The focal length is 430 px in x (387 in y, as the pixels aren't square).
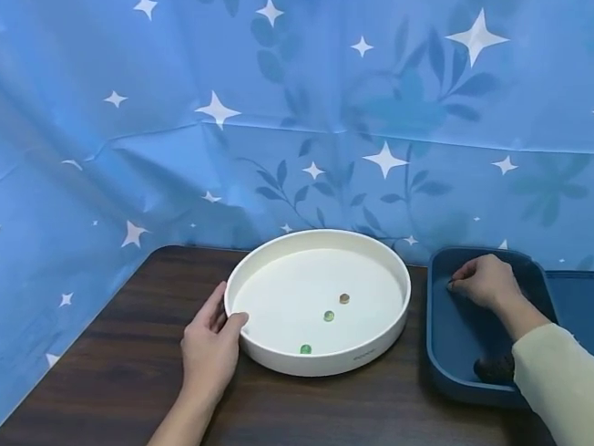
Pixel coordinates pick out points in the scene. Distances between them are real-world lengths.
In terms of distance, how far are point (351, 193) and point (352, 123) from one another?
0.129m

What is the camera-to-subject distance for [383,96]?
507mm

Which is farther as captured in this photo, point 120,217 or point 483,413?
point 120,217

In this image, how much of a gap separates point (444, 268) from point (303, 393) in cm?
28.4

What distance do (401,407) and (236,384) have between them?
0.200 m

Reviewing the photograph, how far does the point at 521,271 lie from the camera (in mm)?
592

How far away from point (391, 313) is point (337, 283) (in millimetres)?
99

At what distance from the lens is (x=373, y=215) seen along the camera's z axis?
2.153ft

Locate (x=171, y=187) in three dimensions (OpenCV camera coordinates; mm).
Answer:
(-180, -58, 665)

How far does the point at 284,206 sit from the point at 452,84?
34.6 centimetres

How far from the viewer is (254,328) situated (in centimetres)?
61.5

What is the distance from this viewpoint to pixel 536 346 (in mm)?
392

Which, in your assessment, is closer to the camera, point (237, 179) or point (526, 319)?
point (526, 319)

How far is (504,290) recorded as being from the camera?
47.8 cm

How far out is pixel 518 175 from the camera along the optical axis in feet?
1.702

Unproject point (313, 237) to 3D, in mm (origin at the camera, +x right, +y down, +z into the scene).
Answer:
(26, 25, 688)

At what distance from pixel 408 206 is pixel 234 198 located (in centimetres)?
26.6

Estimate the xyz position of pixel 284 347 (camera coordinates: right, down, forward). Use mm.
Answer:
(-14, 174, 566)

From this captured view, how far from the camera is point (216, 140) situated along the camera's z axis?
0.633m

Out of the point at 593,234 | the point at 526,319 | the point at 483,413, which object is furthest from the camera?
the point at 593,234

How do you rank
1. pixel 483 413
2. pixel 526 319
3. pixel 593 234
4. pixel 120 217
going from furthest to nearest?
pixel 120 217, pixel 593 234, pixel 483 413, pixel 526 319

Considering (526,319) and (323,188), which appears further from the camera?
(323,188)

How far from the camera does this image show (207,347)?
1.685 feet
